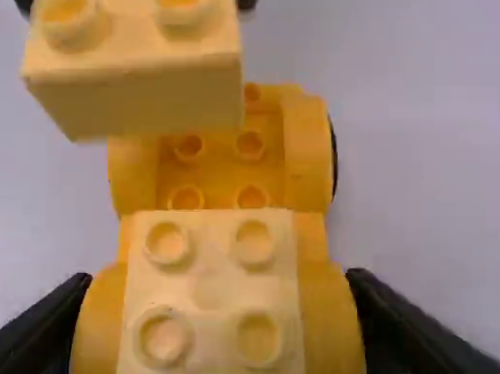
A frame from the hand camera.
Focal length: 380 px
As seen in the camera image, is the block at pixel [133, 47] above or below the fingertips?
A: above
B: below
A
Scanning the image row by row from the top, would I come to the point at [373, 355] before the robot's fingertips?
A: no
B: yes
A
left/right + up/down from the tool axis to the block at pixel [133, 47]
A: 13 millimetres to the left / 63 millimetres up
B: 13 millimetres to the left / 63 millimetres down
A
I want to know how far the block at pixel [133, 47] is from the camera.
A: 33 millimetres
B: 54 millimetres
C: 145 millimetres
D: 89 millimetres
B
